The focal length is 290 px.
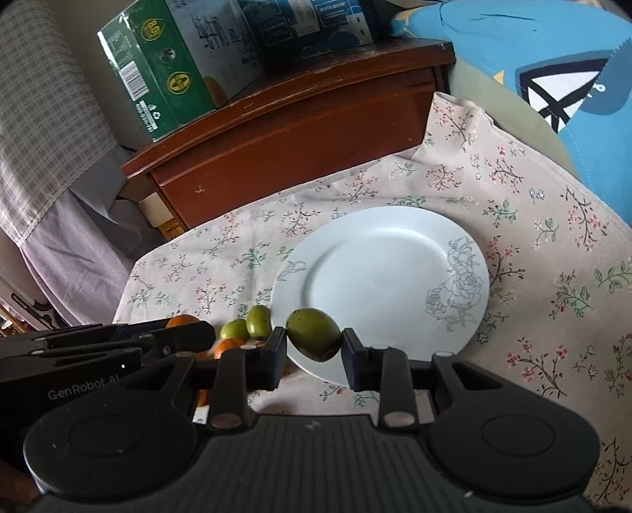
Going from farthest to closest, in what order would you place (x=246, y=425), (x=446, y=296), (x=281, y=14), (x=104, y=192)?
(x=104, y=192) > (x=281, y=14) > (x=446, y=296) > (x=246, y=425)

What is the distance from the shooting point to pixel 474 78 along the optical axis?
0.830ft

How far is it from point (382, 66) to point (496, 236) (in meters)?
0.24

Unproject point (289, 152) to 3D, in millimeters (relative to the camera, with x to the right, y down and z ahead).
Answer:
(-30, -156, 383)

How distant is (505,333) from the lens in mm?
192

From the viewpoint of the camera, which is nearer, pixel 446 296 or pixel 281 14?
pixel 446 296

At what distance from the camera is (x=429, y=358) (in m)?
0.20

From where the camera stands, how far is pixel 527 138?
20.3 cm

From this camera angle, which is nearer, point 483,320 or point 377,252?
point 483,320

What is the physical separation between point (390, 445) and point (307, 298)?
237mm

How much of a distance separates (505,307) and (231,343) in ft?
0.78

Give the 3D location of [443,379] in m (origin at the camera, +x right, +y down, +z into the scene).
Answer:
(0.036, 0.031, 0.071)

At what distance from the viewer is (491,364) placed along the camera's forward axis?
182mm

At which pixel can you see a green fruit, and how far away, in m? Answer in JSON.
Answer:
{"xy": [314, 334], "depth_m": 0.138}

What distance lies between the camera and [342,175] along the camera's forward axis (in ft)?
1.34

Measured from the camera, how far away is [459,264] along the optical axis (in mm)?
243

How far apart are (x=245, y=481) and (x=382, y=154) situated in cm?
41.9

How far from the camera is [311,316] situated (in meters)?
0.14
